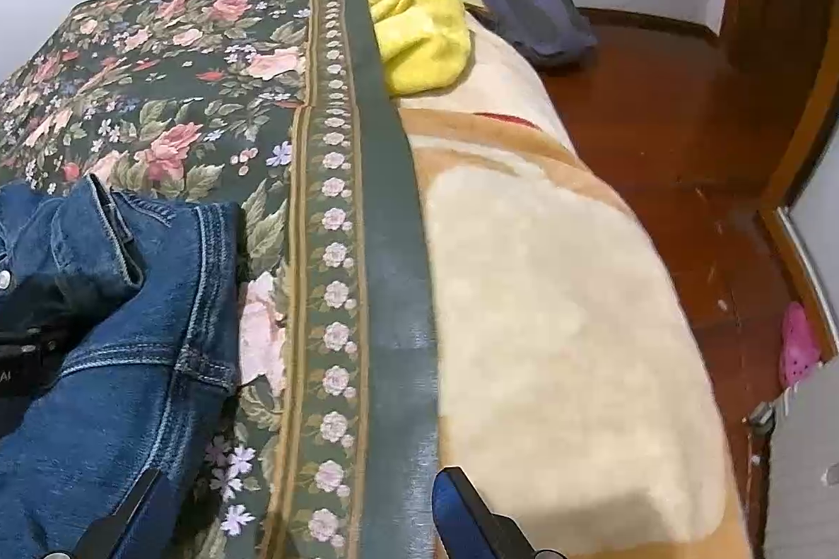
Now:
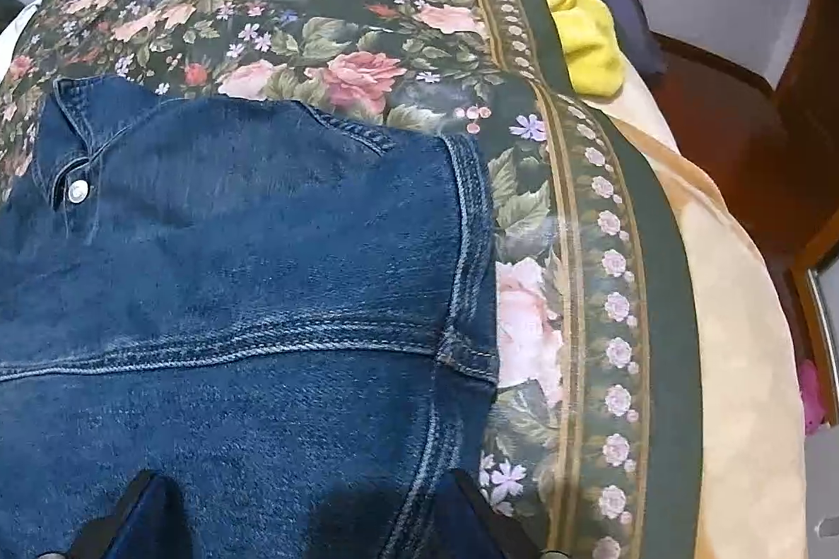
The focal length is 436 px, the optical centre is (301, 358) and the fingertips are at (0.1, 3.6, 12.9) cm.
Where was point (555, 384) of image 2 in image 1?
[279, 375]
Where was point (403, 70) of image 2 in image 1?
[198, 135]
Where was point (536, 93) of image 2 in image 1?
[294, 119]
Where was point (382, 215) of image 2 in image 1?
[148, 273]
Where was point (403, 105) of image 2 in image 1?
[194, 167]
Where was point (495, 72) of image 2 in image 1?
[272, 109]
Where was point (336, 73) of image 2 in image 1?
[155, 151]
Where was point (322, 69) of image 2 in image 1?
[147, 150]
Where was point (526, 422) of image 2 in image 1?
[257, 411]
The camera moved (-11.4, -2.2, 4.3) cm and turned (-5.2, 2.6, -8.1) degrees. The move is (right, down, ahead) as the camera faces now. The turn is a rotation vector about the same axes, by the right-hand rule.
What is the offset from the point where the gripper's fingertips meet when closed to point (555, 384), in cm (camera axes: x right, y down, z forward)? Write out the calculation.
In image 1: (279, 375)
Lens distortion: too large to triangulate
Depth by eye: about 14.5 cm
Right of the camera: about 9.6 cm
Down from the camera: about 1.0 cm
Offset = (right, down, depth) - fingertips = (9.6, 1.0, 14.5) - (0.1, 3.6, 12.9) = (9.5, -2.6, 1.6) cm
Would the fingertips close on that exact spot? no
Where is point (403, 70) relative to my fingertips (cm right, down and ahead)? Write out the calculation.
In image 1: (198, 135)
Lens distortion: too large to triangulate
Depth by eye: about 20.0 cm
Right of the camera: about 5.7 cm
Down from the camera: about -16.1 cm
Offset = (right, down, depth) - fingertips = (5.7, -16.1, 20.0) - (0.1, 3.6, 12.9) = (5.6, -19.7, 7.1) cm
Would the fingertips close on that exact spot? no
